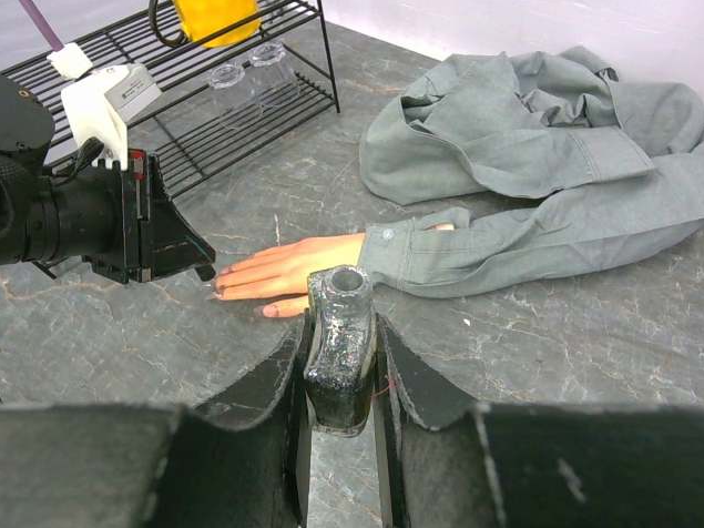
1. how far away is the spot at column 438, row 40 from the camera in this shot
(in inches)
From the viewpoint of this photo, the spot at column 438, row 40 is 26.6 in away.
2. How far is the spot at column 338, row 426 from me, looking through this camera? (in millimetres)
The distance between the lens and the spot at column 338, row 426 is 115 mm.
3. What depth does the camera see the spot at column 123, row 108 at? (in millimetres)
The depth of the spot at column 123, row 108 is 296 mm.
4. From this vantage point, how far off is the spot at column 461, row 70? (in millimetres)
Relative to the camera, the spot at column 461, row 70 sits at a depth of 520 mm.
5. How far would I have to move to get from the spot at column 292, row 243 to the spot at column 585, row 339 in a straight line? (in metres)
Between the spot at column 292, row 243 and the spot at column 585, row 339, the distance is 0.314 m.
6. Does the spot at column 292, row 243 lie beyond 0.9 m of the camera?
no
